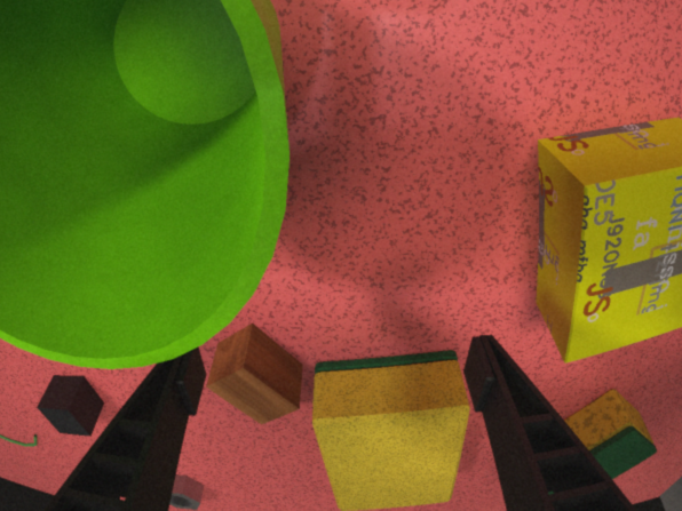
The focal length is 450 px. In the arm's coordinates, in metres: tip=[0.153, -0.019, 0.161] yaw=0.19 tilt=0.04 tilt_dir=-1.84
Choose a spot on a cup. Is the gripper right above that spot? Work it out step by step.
Cup: pixel (77, 145)
Going straight down, the gripper lands at: (336, 203)
Offset right in the picture ≈ -0.076 m
Offset up in the picture ≈ 0.043 m
Picture right, in the arm's axes = (cos(yaw), sin(yaw)) = (cos(0.19), sin(0.19)) = (0.982, 0.189)
Picture up, in the arm's axes = (-sin(yaw), cos(yaw)) = (-0.189, 0.982)
Move = offset right × picture right + offset up × picture up = -0.076 × (0.982, 0.189) + 0.043 × (-0.189, 0.982) = (-0.083, 0.028) m
Goal = tip + move = (0.153, -0.019) + (-0.083, 0.028) = (0.070, 0.009) m
Distance to move = √((-0.083)² + 0.028²) = 0.088 m
Lined up (within 0.02 m)? 0.088 ≥ 0.02, so no
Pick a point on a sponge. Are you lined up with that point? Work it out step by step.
Sponge: pixel (390, 428)
Going straight down, the gripper lands at: (336, 203)
Offset right in the picture ≈ 0.025 m
Offset up in the picture ≈ -0.094 m
Picture right, in the arm's axes = (cos(yaw), sin(yaw)) = (cos(0.19), sin(0.19)) = (0.982, 0.189)
Picture up, in the arm's axes = (-sin(yaw), cos(yaw)) = (-0.189, 0.982)
Move = offset right × picture right + offset up × picture up = 0.025 × (0.982, 0.189) + (-0.094) × (-0.189, 0.982) = (0.042, -0.088) m
Goal = tip + move = (0.153, -0.019) + (0.042, -0.088) = (0.195, -0.107) m
Distance to move = √(0.042² + (-0.088)²) = 0.098 m
Lined up (within 0.02 m)? 0.098 ≥ 0.02, so no
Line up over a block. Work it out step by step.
Block: pixel (256, 375)
Going straight down, the gripper lands at: (336, 203)
Offset right in the picture ≈ -0.035 m
Offset up in the picture ≈ -0.070 m
Picture right, in the arm's axes = (cos(yaw), sin(yaw)) = (cos(0.19), sin(0.19)) = (0.982, 0.189)
Picture up, in the arm's axes = (-sin(yaw), cos(yaw)) = (-0.189, 0.982)
Move = offset right × picture right + offset up × picture up = -0.035 × (0.982, 0.189) + (-0.070) × (-0.189, 0.982) = (-0.021, -0.075) m
Goal = tip + move = (0.153, -0.019) + (-0.021, -0.075) = (0.132, -0.094) m
Distance to move = √((-0.021)² + (-0.075)²) = 0.078 m
Lined up before moving (within 0.02 m)? 0.078 ≥ 0.02, so no
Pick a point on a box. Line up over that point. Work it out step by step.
Box: pixel (627, 231)
Going straight down, the gripper lands at: (336, 203)
Offset right in the picture ≈ 0.098 m
Offset up in the picture ≈ 0.014 m, after correcting for the viewing angle (in raw pixels, the point is below the landing spot)
Picture right, in the arm's axes = (cos(yaw), sin(yaw)) = (cos(0.19), sin(0.19)) = (0.982, 0.189)
Picture up, in the arm's axes = (-sin(yaw), cos(yaw)) = (-0.189, 0.982)
Move = offset right × picture right + offset up × picture up = 0.098 × (0.982, 0.189) + 0.014 × (-0.189, 0.982) = (0.094, 0.032) m
Goal = tip + move = (0.153, -0.019) + (0.094, 0.032) = (0.247, 0.013) m
Distance to move = √(0.094² + 0.032²) = 0.099 m
Lined up before moving (within 0.02 m)? 0.099 ≥ 0.02, so no
